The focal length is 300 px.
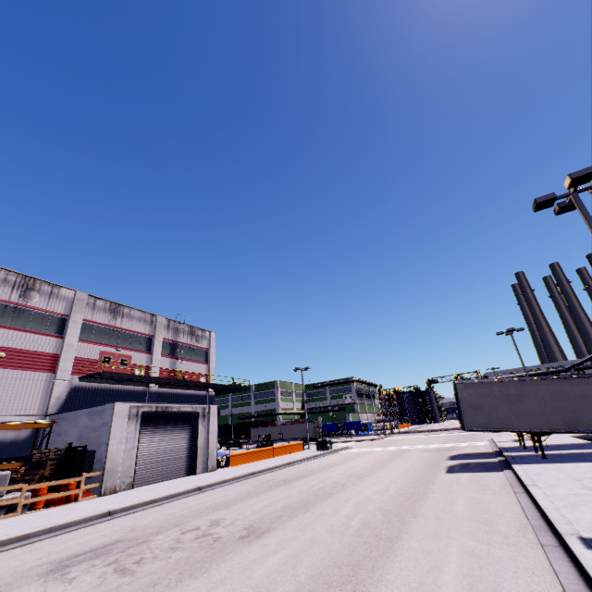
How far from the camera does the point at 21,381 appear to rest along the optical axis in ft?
68.3

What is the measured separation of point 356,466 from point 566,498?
13.9 meters

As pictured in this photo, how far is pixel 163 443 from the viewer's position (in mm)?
20609

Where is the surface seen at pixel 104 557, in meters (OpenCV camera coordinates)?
(-5.23, 7.12, 8.06)

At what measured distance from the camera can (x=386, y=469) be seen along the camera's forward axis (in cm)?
1812

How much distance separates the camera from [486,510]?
8.97 meters

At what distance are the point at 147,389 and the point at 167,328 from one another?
6.84 m

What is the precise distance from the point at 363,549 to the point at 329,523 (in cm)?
245

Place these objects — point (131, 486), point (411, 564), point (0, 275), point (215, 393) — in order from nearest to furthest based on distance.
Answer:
point (411, 564)
point (131, 486)
point (0, 275)
point (215, 393)

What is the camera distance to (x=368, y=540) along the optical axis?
7.50 m

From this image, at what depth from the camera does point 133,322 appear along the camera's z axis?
29.5 metres

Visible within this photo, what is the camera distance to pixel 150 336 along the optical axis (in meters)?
30.8

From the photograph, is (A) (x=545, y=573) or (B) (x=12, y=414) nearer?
(A) (x=545, y=573)

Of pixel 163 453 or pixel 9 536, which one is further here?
pixel 163 453

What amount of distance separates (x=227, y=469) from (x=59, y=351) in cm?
1620

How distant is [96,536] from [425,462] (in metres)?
17.9

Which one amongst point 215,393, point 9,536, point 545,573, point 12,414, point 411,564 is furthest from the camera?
point 215,393

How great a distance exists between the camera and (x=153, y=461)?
19.6 meters

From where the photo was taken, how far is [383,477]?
15570 mm

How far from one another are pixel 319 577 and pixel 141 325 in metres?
29.3

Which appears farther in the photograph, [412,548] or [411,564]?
[412,548]

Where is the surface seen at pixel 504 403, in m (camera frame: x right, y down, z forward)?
(11.65, 6.02, 16.53)

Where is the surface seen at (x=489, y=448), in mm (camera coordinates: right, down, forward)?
(15498, 12169, 23672)
